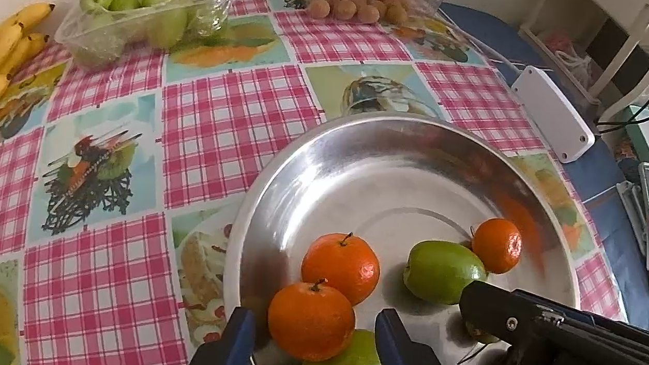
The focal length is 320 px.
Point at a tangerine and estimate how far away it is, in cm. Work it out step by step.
Pixel: (345, 260)
Endpoints: (309, 247), (377, 282)
Apparent size = sqrt((377 - 309)**2 + (282 - 247)**2) = 76 px
Physical size ~ 3.9 cm
Distance = focal length * physical size / apparent size = 320 * 3.9 / 76 = 16.4 cm
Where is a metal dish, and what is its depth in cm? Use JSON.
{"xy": [399, 181], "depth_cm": 21.9}
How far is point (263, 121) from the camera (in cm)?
23.1
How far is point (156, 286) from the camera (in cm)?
17.1
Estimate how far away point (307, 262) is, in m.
0.163
